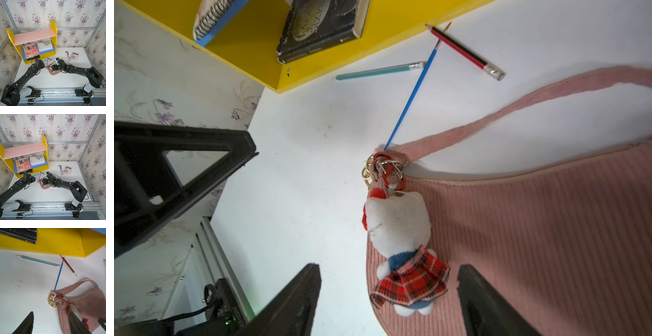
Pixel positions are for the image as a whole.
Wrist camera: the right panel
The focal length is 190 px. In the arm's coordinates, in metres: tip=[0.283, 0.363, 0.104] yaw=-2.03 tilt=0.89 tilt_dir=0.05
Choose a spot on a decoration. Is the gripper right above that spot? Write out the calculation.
Decoration: pixel (397, 224)
Where the gripper would land: (419, 260)
Error right in the picture ~ -0.015 m
Error up in the picture ~ 0.023 m
Picture right, in the arm's axes = (cos(yaw), sin(yaw)) = (cos(-2.03), sin(-2.03)) = (-0.443, -0.896)
Picture up, in the arm's axes = (-sin(yaw), cos(yaw)) = (0.896, -0.443)
Move = error right * picture right + error up * picture up = -0.015 * (-0.443, -0.896) + 0.023 * (0.896, -0.443) = (0.027, 0.003) m
New position = tip + move = (0.283, 0.363) + (0.027, 0.003) = (0.310, 0.366) m
Distance to move = sqrt(0.027**2 + 0.003**2) = 0.027 m
Lined up (within 0.02 m)? 0.027 >= 0.02, so no
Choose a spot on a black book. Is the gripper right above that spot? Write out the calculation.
Black book: pixel (320, 26)
Where the gripper would land: (419, 260)
Error right in the picture ~ -0.174 m
Error up in the picture ~ 0.334 m
Picture right, in the arm's axes = (cos(yaw), sin(yaw)) = (cos(-2.03), sin(-2.03)) = (-0.443, -0.896)
Picture up, in the arm's axes = (-sin(yaw), cos(yaw)) = (0.896, -0.443)
Move = error right * picture right + error up * picture up = -0.174 * (-0.443, -0.896) + 0.334 * (0.896, -0.443) = (0.376, 0.008) m
New position = tip + move = (0.283, 0.363) + (0.376, 0.008) = (0.659, 0.371) m
Distance to move = sqrt(0.376**2 + 0.008**2) = 0.376 m
Lined up (within 0.02 m)? 0.376 >= 0.02, so no
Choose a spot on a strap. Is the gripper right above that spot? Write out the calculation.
Strap: pixel (492, 116)
Where the gripper would land: (419, 260)
Error right in the picture ~ 0.059 m
Error up in the picture ~ 0.114 m
Picture right, in the arm's axes = (cos(yaw), sin(yaw)) = (cos(-2.03), sin(-2.03)) = (-0.443, -0.896)
Picture up, in the arm's axes = (-sin(yaw), cos(yaw)) = (0.896, -0.443)
Move = error right * picture right + error up * picture up = 0.059 * (-0.443, -0.896) + 0.114 * (0.896, -0.443) = (0.076, -0.103) m
New position = tip + move = (0.283, 0.363) + (0.076, -0.103) = (0.359, 0.260) m
Distance to move = sqrt(0.076**2 + (-0.103)**2) = 0.128 m
Lined up (within 0.02 m)? 0.128 >= 0.02, so no
